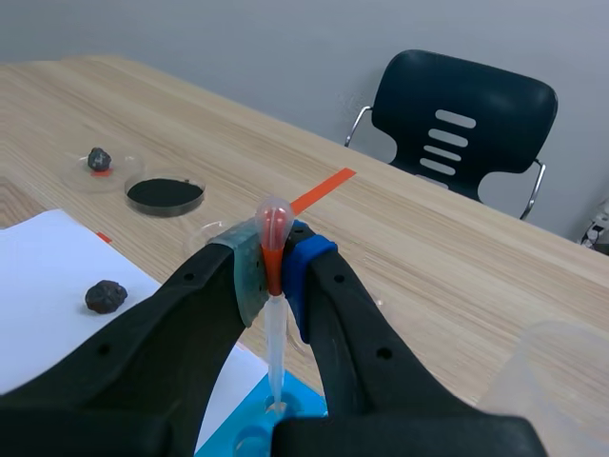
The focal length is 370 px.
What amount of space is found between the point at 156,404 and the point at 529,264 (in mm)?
452

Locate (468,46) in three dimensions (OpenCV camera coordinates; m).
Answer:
(0.457, -0.520, 1.064)

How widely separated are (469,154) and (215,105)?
2.318 ft

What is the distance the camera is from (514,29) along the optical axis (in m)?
1.040

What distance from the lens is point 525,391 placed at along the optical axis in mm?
203

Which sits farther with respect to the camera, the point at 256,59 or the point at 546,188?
the point at 546,188

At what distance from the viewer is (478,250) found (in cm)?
43.0

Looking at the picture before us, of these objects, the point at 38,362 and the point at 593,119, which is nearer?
the point at 38,362

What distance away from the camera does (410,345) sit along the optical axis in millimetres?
312

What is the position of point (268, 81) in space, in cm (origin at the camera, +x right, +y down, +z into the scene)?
(-12.4, -43.0, 110.3)

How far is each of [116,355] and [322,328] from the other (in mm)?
43

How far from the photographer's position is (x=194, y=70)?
107.3cm

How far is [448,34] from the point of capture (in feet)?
3.416

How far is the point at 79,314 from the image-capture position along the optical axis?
29.0cm

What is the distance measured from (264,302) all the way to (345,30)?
3.532ft

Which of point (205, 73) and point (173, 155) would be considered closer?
point (173, 155)

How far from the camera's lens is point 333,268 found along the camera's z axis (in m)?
0.092

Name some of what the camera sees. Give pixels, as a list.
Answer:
- dropper (274, 347)
